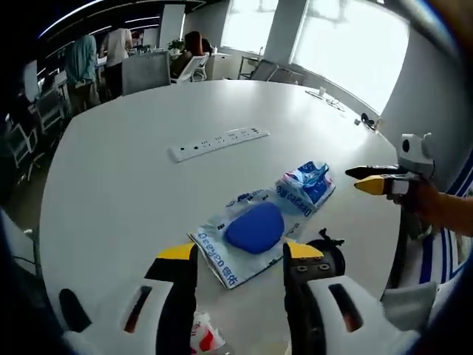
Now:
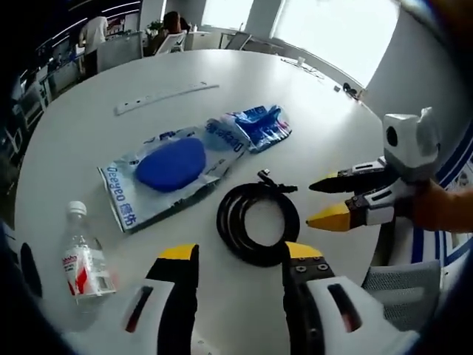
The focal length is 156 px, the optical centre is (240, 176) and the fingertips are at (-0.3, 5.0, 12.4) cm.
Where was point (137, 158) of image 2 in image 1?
[223, 222]
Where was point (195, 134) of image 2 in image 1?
[269, 197]
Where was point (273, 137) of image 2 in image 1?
[324, 195]
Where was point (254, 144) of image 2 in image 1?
[313, 205]
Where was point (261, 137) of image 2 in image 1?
[317, 197]
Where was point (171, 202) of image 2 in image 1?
[266, 262]
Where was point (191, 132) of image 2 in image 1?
[265, 195]
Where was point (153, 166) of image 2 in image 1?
[242, 231]
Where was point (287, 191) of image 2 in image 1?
[338, 244]
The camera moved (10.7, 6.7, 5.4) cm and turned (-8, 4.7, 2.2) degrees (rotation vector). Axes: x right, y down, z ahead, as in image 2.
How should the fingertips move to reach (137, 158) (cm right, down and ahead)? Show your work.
Match in image 1: (223, 222)
Lens distortion: too large to triangulate
Estimated depth ~ 19.4 cm
Right of the camera ~ -15.3 cm
Down from the camera ~ -2.7 cm
Offset = (right, down, depth) - fingertips = (-15.3, -2.7, 19.4) - (-0.3, 5.0, 12.4) = (-15.0, -7.7, 7.0) cm
Would the fingertips close on that exact spot? no
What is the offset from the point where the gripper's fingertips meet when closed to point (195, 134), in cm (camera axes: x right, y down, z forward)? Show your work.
Match in image 1: (269, 197)
Lens distortion: small
With the camera's turn undone = (269, 197) rotated by (8, -4.7, -2.2) degrees = (256, 174)
Disparity in x = 256 - 195 = 61 px
Pixels from centre = 256 - 240 = 16 px
Depth = (focal length * move right - pixels from centre * move ahead) / disparity = (156 * 10.7 - 16 * 5.4) / 61 = (1669.2 - 86.4) / 61 = 1582.8 / 61 = 25.9 cm
Right of the camera ~ -7.9 cm
Down from the camera ~ -7.4 cm
Offset = (right, down, depth) - fingertips = (-7.9, -7.4, 25.9) - (-0.3, 5.0, 12.4) = (-7.6, -12.4, 13.5) cm
Would the fingertips close on that exact spot? no
